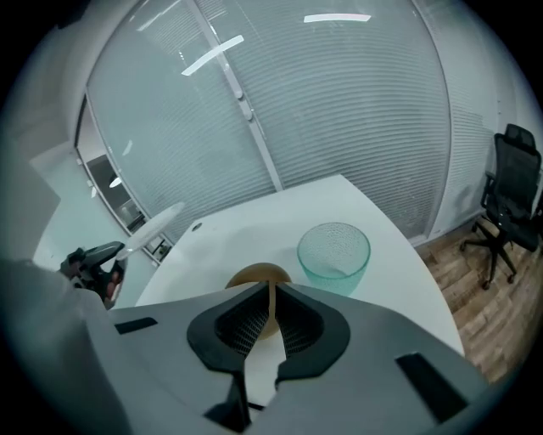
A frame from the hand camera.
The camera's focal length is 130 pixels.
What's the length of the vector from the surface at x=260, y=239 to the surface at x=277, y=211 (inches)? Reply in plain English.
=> The surface at x=277, y=211 lies at a distance from the surface at x=260, y=239 of about 5 inches.
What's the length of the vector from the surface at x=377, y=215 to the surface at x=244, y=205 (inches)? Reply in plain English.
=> The surface at x=244, y=205 lies at a distance from the surface at x=377, y=215 of about 20 inches.
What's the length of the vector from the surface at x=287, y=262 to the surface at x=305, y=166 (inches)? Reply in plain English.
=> The surface at x=305, y=166 lies at a distance from the surface at x=287, y=262 of about 18 inches.
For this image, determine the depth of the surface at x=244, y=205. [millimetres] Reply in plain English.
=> The distance from the camera to the surface at x=244, y=205 is 581 millimetres.
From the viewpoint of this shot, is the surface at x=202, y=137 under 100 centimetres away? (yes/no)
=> yes
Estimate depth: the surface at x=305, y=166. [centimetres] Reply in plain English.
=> The surface at x=305, y=166 appears at a camera distance of 55 centimetres.
